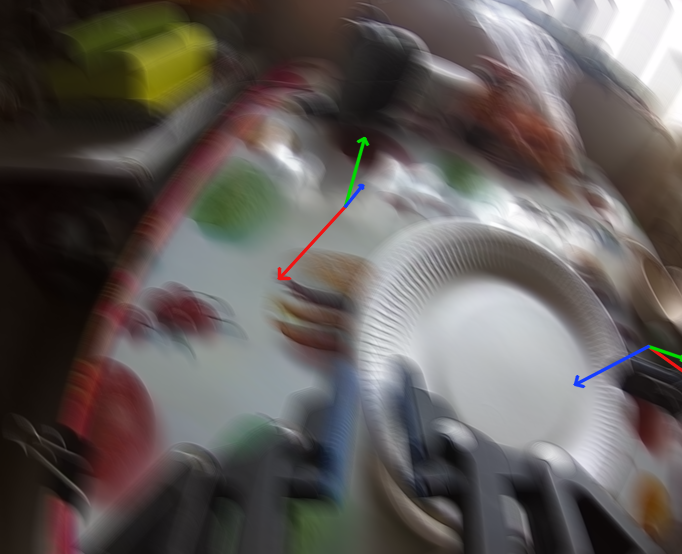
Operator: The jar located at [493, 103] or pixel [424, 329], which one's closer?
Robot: Pixel [424, 329]
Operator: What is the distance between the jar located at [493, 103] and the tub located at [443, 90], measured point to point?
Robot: Roughly 77 mm
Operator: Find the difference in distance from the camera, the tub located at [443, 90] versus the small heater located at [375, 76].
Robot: Roughly 82 mm
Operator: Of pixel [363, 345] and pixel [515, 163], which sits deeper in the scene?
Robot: Pixel [515, 163]
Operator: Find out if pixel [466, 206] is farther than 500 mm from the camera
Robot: No
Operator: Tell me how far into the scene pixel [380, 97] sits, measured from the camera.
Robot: Roughly 359 mm
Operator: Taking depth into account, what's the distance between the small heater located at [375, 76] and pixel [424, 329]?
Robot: Roughly 316 mm
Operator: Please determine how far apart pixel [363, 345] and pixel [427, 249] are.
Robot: Roughly 68 mm
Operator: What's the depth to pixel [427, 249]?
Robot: Roughly 165 mm
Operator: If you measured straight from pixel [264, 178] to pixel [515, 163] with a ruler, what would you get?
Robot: Roughly 389 mm
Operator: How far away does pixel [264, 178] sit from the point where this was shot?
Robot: Roughly 294 mm
